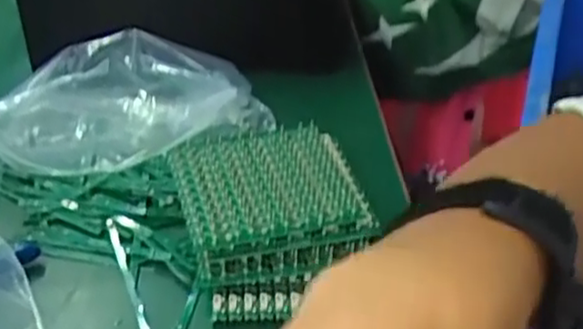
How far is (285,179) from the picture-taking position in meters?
0.376

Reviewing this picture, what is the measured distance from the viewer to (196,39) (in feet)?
2.212

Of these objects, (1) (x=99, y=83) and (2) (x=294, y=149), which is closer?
(2) (x=294, y=149)

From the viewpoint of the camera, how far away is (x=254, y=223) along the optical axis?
34.9 cm

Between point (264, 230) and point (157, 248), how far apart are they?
6.7 centimetres

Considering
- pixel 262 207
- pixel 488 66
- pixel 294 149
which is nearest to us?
pixel 262 207

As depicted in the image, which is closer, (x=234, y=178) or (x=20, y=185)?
(x=234, y=178)

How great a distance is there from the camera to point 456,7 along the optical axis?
1091mm

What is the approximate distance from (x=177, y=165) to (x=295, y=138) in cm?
6.9

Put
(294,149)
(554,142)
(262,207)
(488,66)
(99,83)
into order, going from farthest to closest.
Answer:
(488,66) → (99,83) → (294,149) → (262,207) → (554,142)

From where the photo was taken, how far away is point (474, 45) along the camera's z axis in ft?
3.715

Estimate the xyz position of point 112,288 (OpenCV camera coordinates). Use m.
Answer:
(-0.093, 0.064, 0.362)

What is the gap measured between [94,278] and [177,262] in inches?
1.77

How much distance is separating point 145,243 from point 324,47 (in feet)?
0.918

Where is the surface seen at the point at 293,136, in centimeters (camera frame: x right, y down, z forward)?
(0.1, -1.6, 40.4)

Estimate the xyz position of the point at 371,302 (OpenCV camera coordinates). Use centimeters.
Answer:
(2.0, 3.4, 17.4)

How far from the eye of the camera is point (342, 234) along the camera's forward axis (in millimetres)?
354

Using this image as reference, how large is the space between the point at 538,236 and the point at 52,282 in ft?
0.835

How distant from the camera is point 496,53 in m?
1.150

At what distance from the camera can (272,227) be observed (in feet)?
1.143

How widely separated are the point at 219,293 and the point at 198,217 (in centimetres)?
3.9

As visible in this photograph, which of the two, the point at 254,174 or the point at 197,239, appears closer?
the point at 197,239

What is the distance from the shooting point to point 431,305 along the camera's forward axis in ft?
0.562
